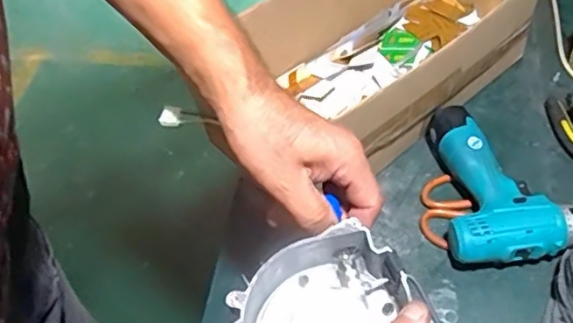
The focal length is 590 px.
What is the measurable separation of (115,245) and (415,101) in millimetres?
1037

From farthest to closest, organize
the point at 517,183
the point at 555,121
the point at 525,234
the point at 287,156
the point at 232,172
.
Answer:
the point at 232,172 > the point at 555,121 > the point at 517,183 > the point at 525,234 > the point at 287,156

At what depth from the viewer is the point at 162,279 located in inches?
55.03

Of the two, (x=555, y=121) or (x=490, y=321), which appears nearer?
(x=490, y=321)

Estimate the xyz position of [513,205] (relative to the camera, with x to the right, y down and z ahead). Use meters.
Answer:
(0.236, 0.046, 0.582)

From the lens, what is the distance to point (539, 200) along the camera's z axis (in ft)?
1.908

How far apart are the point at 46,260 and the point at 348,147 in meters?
0.355

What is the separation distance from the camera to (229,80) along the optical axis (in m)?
0.405

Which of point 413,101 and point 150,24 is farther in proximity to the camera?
point 413,101

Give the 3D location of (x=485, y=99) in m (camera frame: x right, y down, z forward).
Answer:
(0.269, -0.085, 0.764)

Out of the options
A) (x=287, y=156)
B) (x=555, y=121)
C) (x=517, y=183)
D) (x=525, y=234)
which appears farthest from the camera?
(x=555, y=121)

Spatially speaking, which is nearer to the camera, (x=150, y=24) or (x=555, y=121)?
(x=150, y=24)

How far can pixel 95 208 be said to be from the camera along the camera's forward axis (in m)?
1.628

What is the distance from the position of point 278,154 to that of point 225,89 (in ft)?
0.183

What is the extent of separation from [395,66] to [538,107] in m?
0.197

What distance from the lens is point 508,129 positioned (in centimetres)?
72.2

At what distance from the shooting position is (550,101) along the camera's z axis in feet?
2.367

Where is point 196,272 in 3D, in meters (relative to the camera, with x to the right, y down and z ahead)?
(-0.196, 0.250, 1.369)

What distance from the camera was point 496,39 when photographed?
685mm

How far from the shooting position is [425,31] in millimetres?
805

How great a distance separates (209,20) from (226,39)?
0.016 meters

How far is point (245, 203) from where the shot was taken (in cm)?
70.6

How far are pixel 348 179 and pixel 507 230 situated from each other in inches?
9.25
